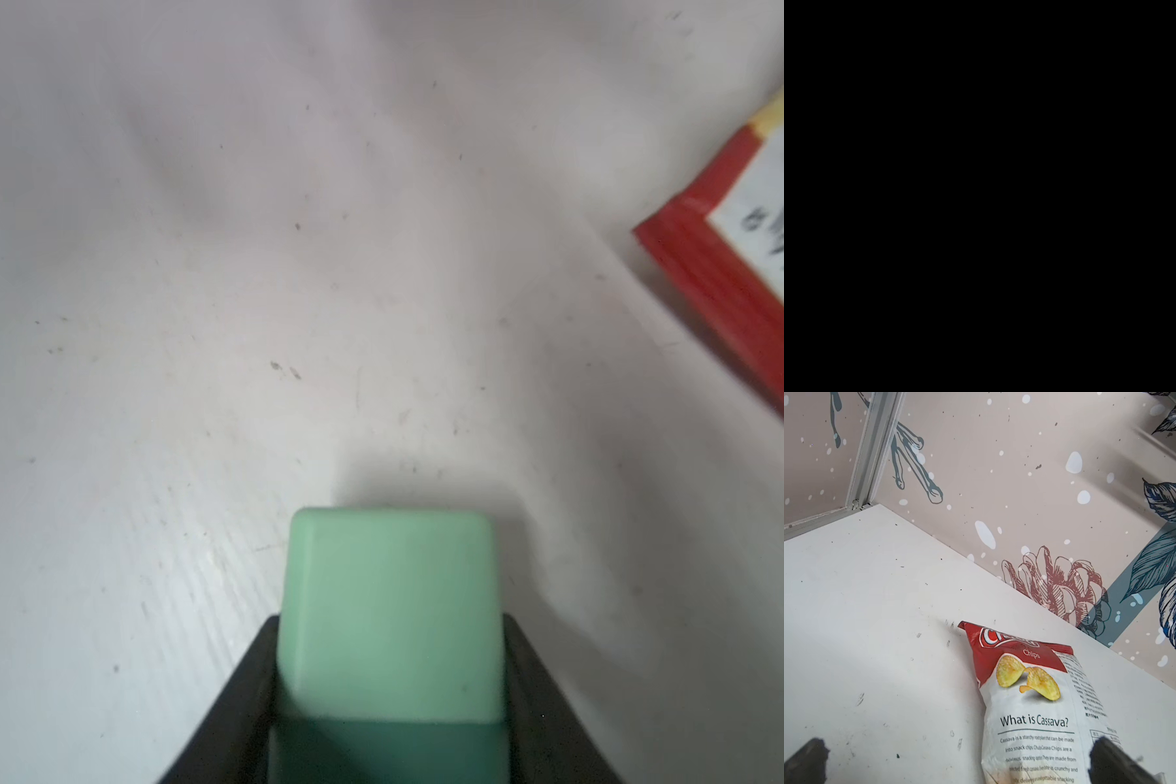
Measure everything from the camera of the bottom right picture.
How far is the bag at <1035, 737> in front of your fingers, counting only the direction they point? Roughly 8.9 centimeters ahead of the tips.
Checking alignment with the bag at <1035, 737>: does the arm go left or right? For the bag at <1035, 737>, it's right.
